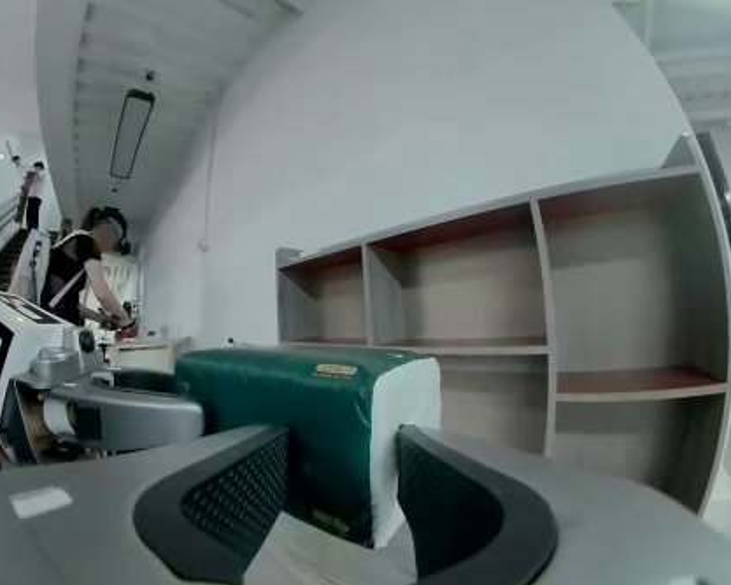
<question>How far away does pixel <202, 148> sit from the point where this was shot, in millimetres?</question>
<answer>about 1723 millimetres</answer>
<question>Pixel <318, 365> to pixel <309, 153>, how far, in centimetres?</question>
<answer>about 92.5 centimetres</answer>
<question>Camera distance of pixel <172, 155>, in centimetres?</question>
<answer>about 224.4 centimetres</answer>
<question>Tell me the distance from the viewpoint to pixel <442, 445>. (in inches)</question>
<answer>about 3.5 inches</answer>
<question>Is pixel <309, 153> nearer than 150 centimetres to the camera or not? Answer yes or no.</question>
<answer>yes</answer>
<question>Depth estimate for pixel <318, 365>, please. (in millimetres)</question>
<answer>about 108 millimetres</answer>
